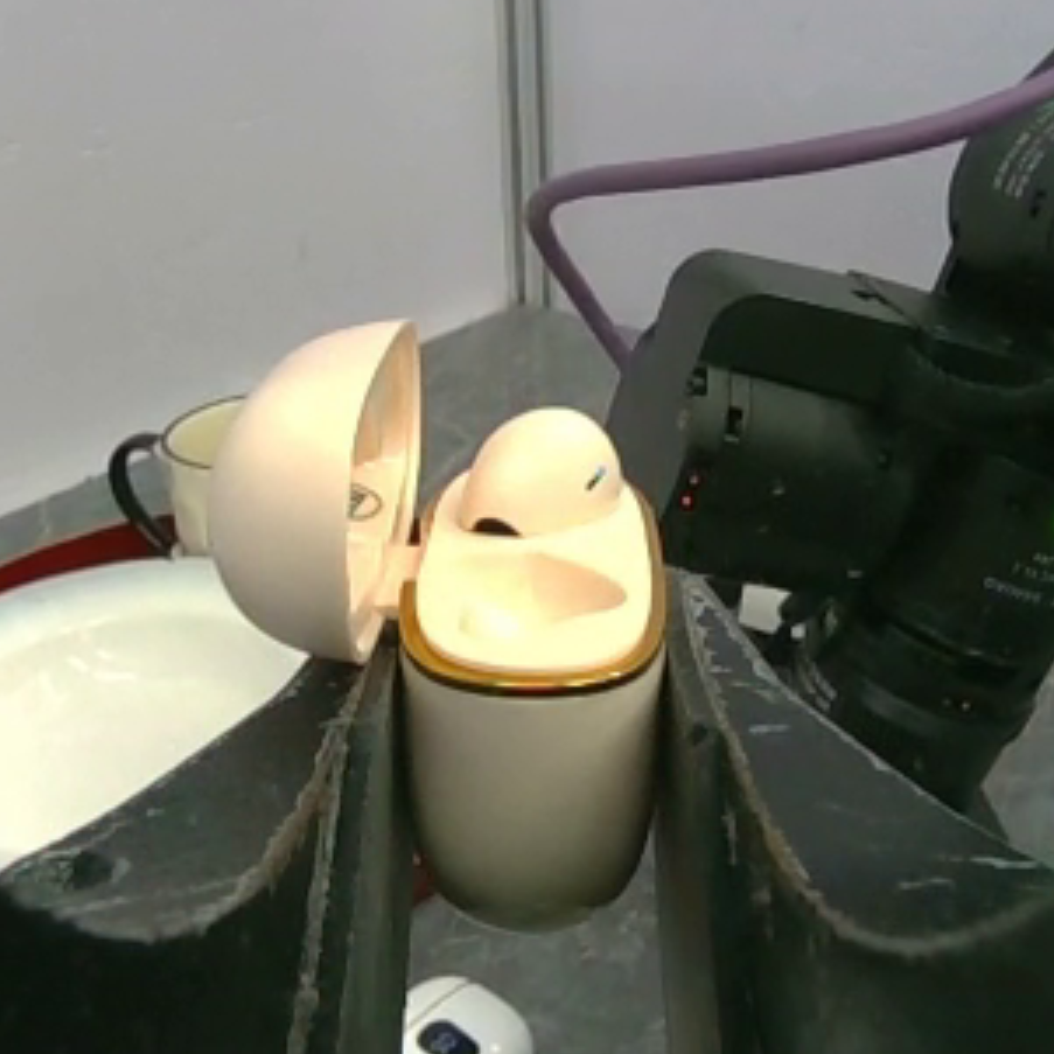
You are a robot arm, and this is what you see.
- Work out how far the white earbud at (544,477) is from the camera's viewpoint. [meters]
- 0.130 meters
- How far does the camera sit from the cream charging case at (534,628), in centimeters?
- 11.3 centimeters
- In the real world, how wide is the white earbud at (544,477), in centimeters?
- 1.4 centimeters
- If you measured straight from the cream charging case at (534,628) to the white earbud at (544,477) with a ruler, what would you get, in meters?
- 0.021 meters
